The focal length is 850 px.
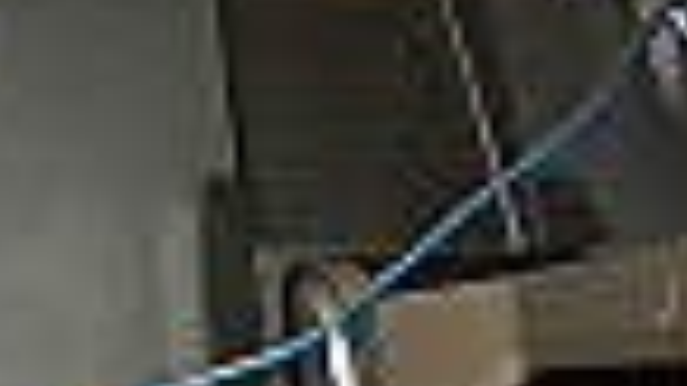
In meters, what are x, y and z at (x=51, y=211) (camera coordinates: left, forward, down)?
(0.140, 0.412, 0.009)

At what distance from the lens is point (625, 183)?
22.07 inches

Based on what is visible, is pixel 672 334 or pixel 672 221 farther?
pixel 672 221

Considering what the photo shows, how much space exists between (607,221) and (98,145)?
30.6 centimetres

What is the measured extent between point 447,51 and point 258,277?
0.840ft

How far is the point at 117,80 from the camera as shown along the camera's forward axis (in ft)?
1.46

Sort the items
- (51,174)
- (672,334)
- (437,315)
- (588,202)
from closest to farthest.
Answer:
(672,334), (437,315), (51,174), (588,202)

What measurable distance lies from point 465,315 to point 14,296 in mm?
215

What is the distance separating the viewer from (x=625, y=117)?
0.58 m

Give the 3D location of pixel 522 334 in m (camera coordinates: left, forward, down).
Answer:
(-0.059, 0.277, 0.046)

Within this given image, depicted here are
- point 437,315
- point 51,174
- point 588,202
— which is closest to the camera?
point 437,315

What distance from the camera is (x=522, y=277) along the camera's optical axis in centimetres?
28.0

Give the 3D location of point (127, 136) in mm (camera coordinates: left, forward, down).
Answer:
(109, 436, -28)

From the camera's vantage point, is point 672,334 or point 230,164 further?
point 230,164

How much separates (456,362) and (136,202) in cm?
19.6

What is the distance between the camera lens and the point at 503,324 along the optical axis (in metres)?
0.28

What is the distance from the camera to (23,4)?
1.453ft

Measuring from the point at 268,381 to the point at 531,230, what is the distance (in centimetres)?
21.7

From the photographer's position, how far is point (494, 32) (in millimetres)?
564

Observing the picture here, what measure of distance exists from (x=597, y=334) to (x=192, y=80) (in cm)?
28.2

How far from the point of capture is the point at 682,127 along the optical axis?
59.7 centimetres

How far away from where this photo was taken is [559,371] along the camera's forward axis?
298 millimetres
